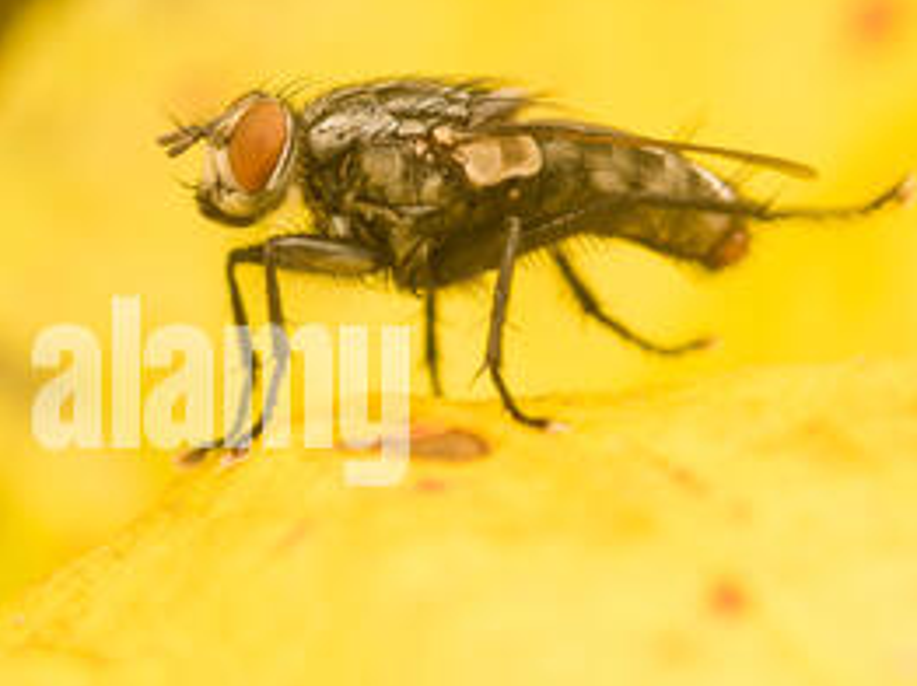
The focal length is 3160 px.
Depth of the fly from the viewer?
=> 5.4 cm.
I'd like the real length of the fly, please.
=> 1.2 cm.
